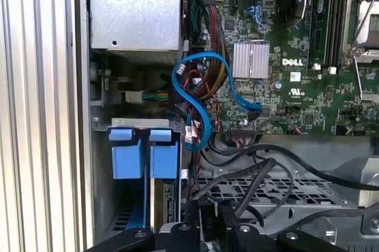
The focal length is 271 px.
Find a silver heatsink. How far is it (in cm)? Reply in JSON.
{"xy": [250, 59], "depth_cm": 33.0}
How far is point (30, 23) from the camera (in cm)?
33.6
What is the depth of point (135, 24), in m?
0.189
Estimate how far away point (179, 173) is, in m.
0.219
